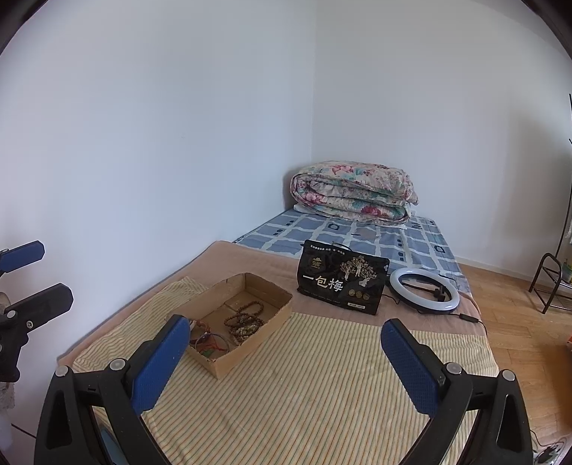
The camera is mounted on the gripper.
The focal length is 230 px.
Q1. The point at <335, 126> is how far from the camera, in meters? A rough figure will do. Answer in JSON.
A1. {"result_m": 1.60}

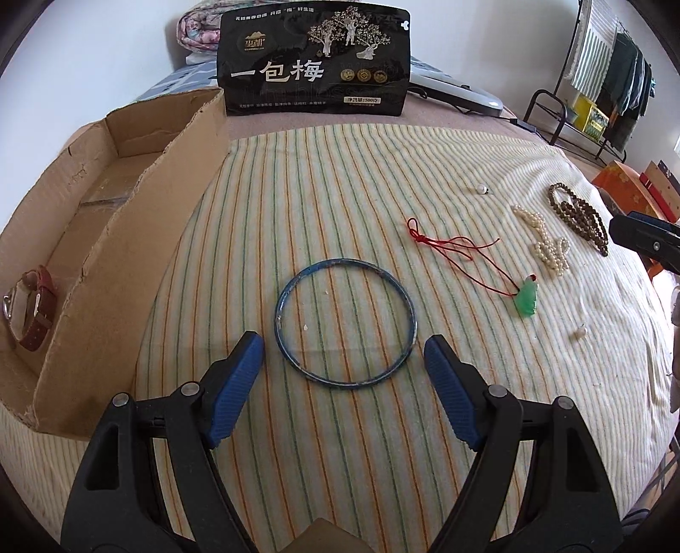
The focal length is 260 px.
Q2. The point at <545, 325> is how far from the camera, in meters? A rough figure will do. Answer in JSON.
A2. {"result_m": 0.13}

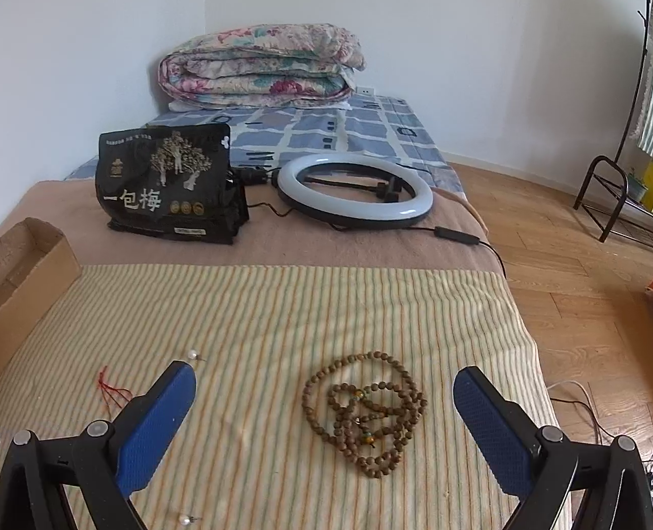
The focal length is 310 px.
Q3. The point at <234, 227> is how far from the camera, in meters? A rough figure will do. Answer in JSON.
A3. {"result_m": 0.39}

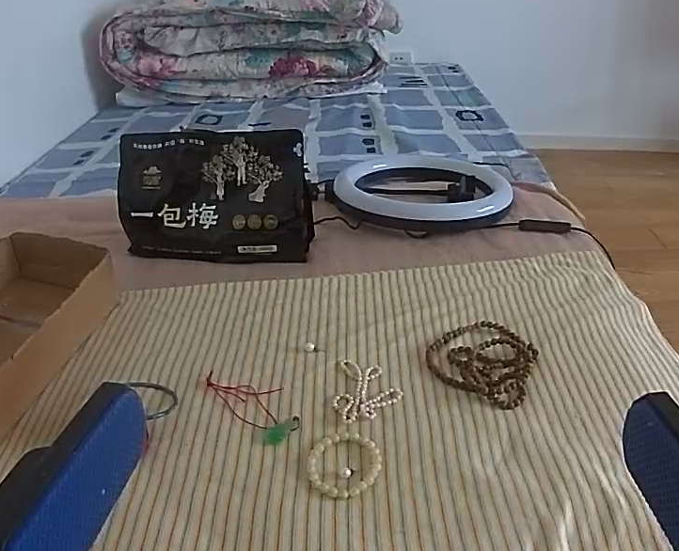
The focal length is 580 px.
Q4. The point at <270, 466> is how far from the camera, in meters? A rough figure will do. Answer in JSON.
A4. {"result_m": 0.42}

